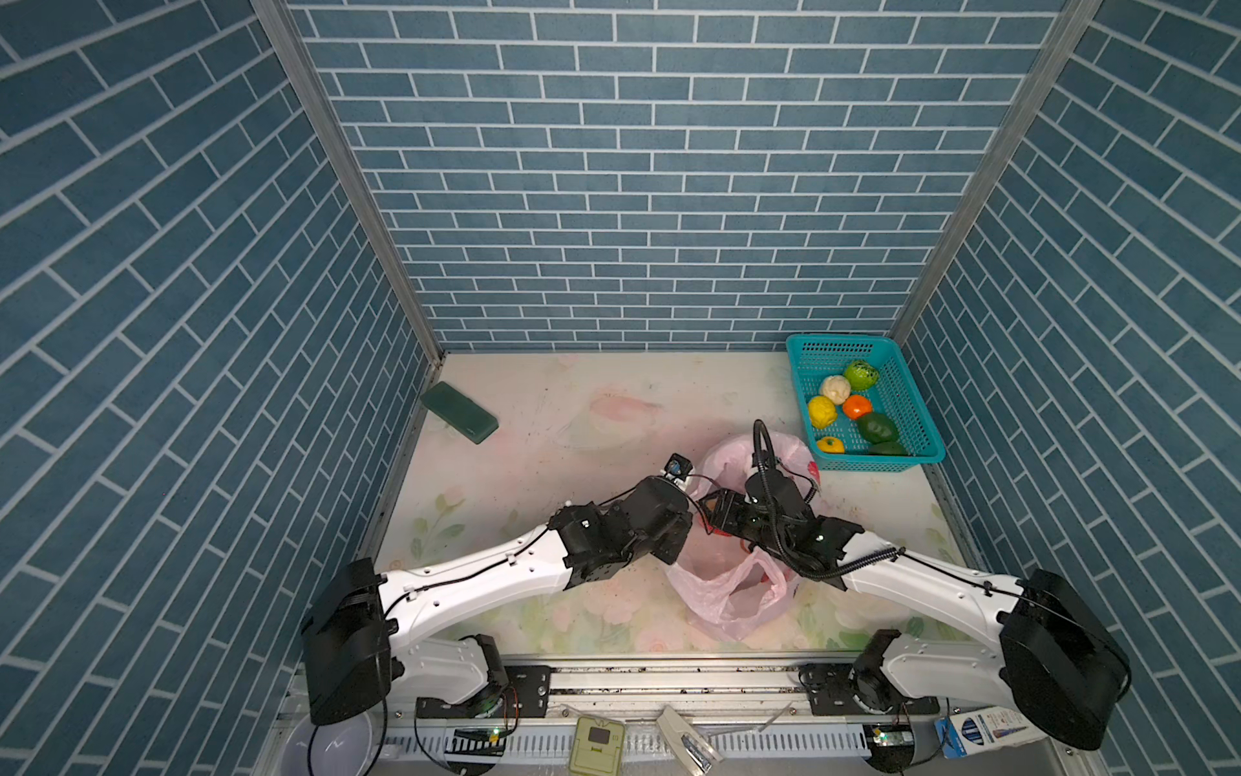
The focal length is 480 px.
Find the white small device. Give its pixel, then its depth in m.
(689, 745), 0.692 m
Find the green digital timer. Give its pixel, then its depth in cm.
(596, 749), 68.7 cm
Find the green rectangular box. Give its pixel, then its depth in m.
(456, 410), 1.121 m
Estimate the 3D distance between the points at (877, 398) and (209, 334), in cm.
124.1
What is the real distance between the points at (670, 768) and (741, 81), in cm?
107.9
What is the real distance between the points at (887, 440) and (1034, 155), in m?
0.57
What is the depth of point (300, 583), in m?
0.78
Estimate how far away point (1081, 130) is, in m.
0.74
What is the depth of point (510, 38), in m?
0.75
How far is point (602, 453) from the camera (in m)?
1.05
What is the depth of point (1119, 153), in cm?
68.3
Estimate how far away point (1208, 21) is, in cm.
56.9
